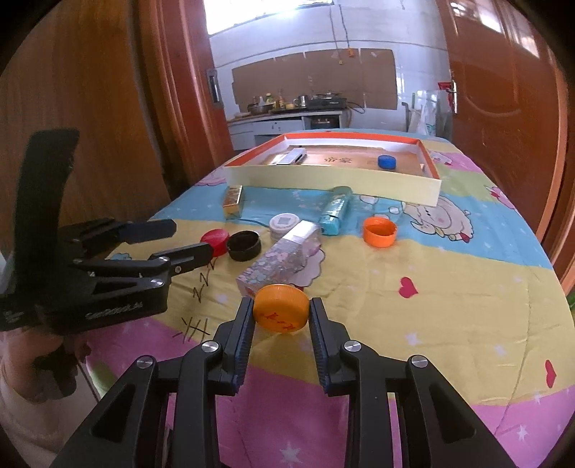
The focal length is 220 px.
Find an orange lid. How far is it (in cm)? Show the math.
Position in the image: (280, 306)
Endpoints: (253, 306), (308, 310)
Size in pixels = √((308 - 253)² + (310 - 306)²) = 55 px
Physical size ≈ 2.8 cm
Distance from the camera = focal length · physical size / size in pixels = 220 · 2.8 / 55 = 11.2 cm
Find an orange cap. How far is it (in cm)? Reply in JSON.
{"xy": [380, 231], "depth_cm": 18.1}
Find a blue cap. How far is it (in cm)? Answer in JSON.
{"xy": [386, 161], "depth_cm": 29.3}
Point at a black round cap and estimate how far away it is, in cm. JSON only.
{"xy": [244, 244], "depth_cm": 19.3}
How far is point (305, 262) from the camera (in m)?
0.171
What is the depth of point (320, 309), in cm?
10.3
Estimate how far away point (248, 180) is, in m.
0.307
